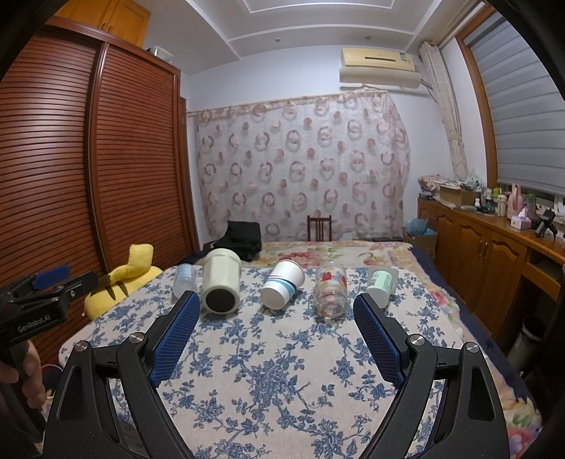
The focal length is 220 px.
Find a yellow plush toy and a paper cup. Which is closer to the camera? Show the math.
Yellow plush toy: at (114, 286), depth ~ 62.9 cm
Paper cup: at (287, 276), depth ~ 39.5 cm
Depths: 39.5 < 62.9
Closer: paper cup
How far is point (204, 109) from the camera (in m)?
2.117
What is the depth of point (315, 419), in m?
0.163
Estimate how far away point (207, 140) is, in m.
2.183
